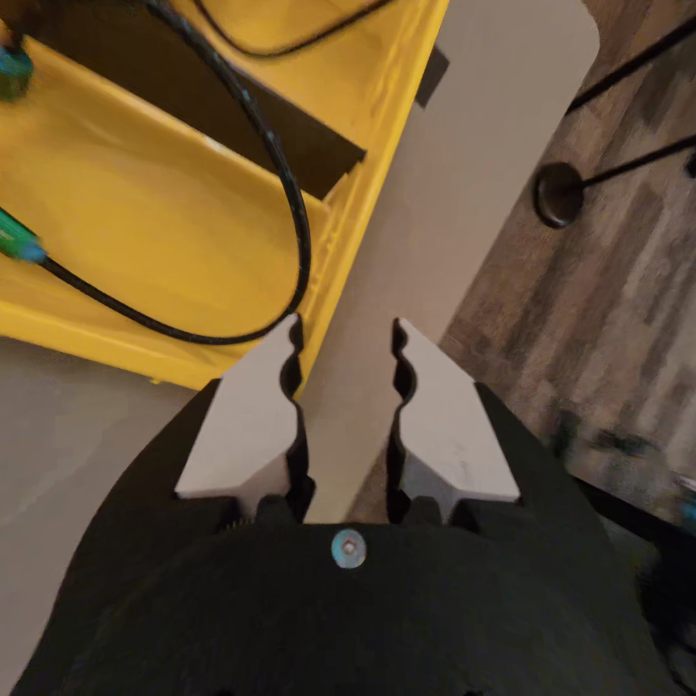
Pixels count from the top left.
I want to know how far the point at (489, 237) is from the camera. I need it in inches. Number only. 11
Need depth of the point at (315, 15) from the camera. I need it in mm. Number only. 209
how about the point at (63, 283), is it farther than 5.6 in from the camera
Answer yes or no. yes
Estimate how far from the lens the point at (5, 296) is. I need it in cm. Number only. 14
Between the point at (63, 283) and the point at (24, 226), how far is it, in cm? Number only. 3
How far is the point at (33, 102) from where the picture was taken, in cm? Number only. 17
